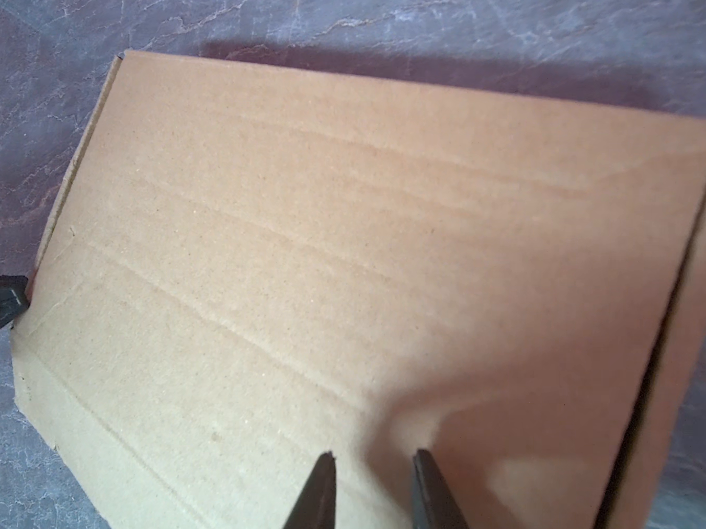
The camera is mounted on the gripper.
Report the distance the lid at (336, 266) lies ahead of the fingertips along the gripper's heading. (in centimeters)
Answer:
Close to 5 cm.
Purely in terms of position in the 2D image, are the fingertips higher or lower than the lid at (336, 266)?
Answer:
The fingertips are lower in the 2D image.
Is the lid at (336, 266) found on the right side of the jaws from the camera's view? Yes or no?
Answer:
no
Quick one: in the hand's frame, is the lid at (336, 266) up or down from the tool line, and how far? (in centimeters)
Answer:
You'd move 4 cm up.
